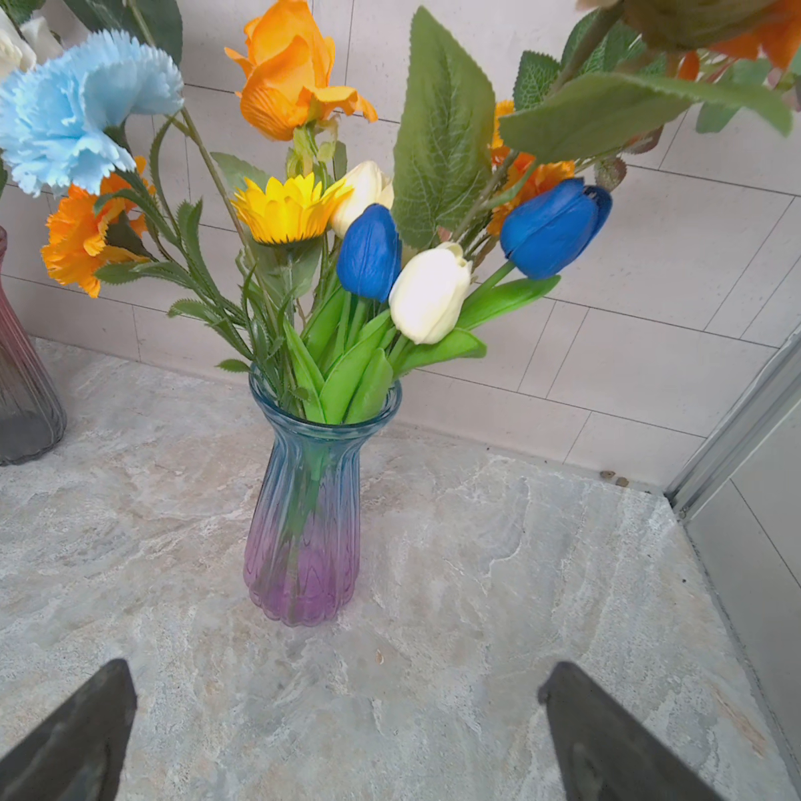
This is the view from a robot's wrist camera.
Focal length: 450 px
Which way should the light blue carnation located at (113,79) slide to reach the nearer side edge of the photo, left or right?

Left

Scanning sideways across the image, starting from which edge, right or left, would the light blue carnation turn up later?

Right

